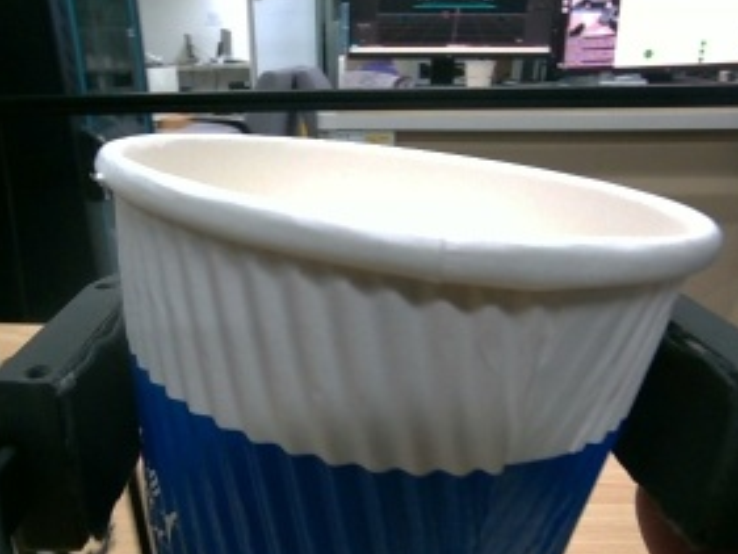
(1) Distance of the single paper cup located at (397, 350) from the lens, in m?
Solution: 0.05 meters.
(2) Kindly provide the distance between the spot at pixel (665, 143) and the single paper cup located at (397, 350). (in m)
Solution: 1.62 meters.
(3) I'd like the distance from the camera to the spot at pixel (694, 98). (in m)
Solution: 1.07 meters.
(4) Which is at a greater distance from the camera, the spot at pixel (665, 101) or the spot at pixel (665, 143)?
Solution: The spot at pixel (665, 143).
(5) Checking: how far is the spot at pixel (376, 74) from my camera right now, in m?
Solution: 1.66 meters.
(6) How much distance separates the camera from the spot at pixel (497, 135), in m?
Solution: 1.46 meters.
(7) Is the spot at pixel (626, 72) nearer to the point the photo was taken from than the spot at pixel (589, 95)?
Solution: No.
